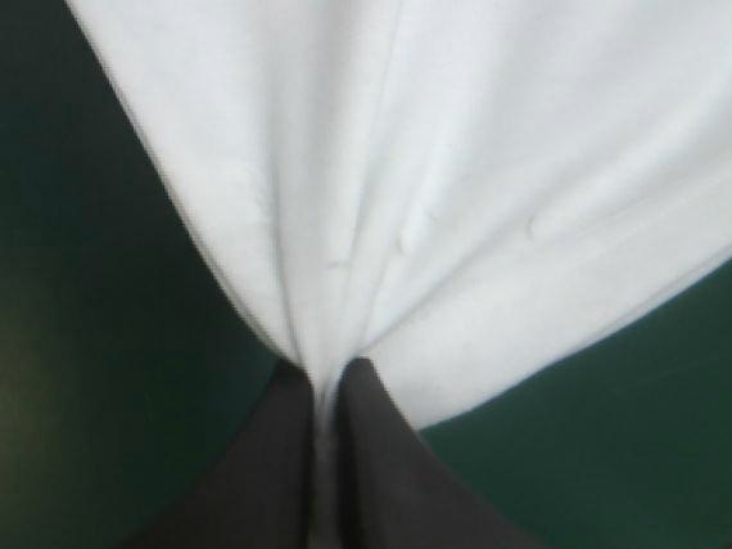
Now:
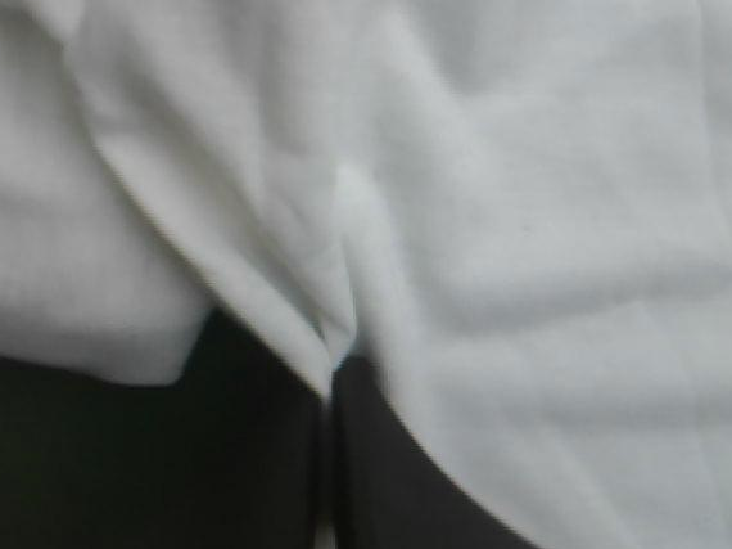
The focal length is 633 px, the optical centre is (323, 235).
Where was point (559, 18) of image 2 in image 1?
out of view
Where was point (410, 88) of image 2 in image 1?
out of view
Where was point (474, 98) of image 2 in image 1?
out of view
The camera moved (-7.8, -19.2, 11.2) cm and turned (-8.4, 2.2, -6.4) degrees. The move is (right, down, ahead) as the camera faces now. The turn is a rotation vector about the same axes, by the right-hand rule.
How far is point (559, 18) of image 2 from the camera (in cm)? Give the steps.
Match in image 1: out of view, so can't triangulate
Estimated depth ≈ 12.3 cm
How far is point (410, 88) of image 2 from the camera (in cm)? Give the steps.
Match in image 1: out of view, so can't triangulate
Estimated depth ≈ 11.6 cm
